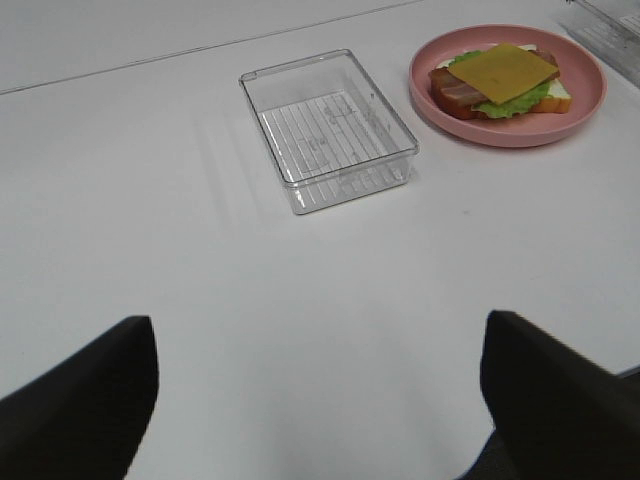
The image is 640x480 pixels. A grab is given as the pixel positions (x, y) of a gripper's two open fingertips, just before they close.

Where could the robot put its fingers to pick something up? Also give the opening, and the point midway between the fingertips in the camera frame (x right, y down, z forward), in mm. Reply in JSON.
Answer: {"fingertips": [[254, 154], [278, 148]], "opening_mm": 27, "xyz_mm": [-55, -70, 516]}

